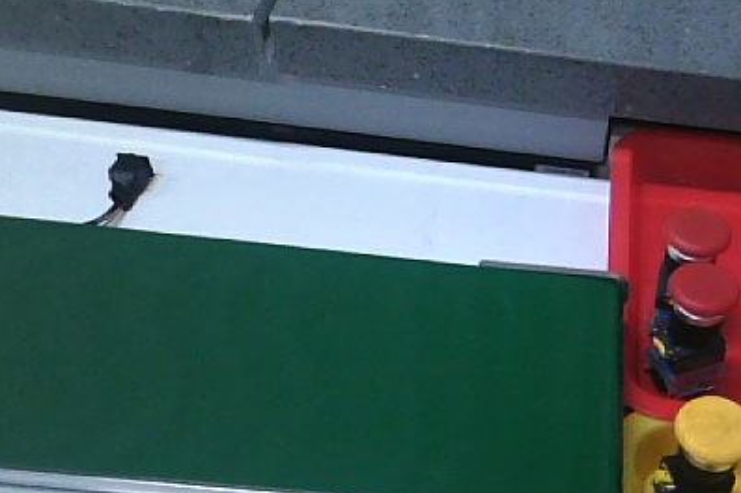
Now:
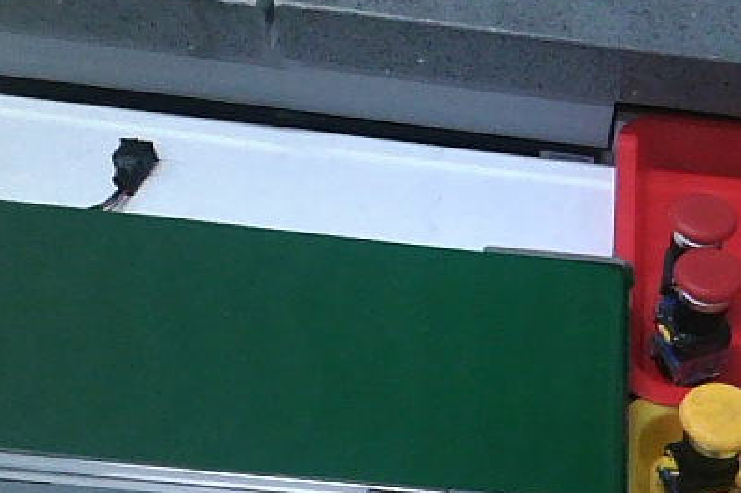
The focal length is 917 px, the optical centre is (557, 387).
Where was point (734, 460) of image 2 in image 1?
[729, 473]
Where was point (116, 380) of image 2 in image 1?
[111, 394]
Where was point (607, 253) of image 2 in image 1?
[602, 266]
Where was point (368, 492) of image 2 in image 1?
out of view
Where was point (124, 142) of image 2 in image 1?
[120, 157]
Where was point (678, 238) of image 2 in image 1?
[672, 252]
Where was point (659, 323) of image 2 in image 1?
[654, 337]
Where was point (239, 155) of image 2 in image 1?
[236, 170]
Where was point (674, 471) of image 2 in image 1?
[669, 485]
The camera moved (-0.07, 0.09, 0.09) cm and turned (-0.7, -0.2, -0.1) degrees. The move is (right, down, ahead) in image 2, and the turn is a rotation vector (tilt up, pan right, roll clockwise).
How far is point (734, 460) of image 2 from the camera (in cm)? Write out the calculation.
Same point in image 1: (729, 473)
Lens distortion: small
Corrected for the turn = (729, 473) rotated by (0.7, 0.2, 0.1) degrees = (732, 462)
Shift in x = 732 - 734 = -2 px, too small to triangulate
Depth ~ 43.3 cm
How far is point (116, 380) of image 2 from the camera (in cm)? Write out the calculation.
Same point in image 1: (111, 394)
Lens distortion: small
Corrected for the turn = (111, 394) rotated by (0.7, 0.2, 0.1) degrees = (115, 382)
Shift in y = 382 - 380 = 2 px, too small to triangulate
Depth ~ 41.0 cm
